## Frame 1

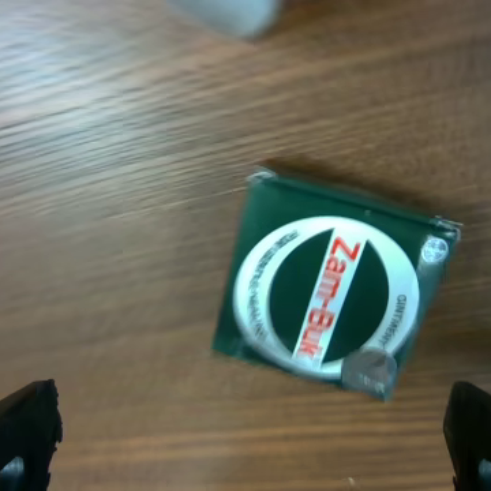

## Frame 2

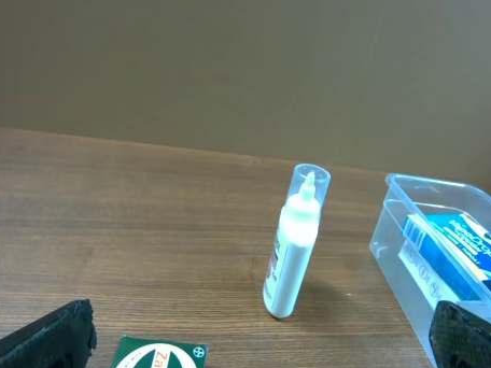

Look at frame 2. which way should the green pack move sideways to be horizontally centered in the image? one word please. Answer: right
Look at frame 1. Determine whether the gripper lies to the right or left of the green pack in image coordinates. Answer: left
